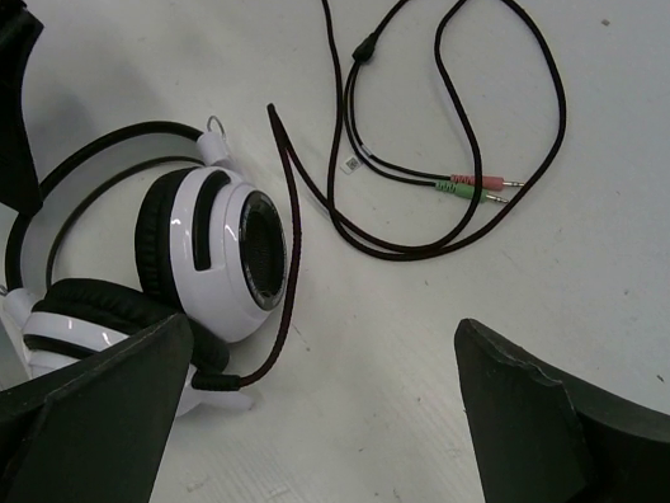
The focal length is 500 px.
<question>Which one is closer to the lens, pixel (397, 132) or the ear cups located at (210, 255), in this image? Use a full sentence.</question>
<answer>Of the two, pixel (397, 132) and the ear cups located at (210, 255), the one nearest the camera is the ear cups located at (210, 255).</answer>
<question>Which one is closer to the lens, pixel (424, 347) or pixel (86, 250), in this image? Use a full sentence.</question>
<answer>Of the two, pixel (424, 347) and pixel (86, 250), the one nearest the camera is pixel (424, 347).</answer>
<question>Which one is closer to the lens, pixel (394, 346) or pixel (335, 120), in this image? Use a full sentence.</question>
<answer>Of the two, pixel (394, 346) and pixel (335, 120), the one nearest the camera is pixel (394, 346).</answer>
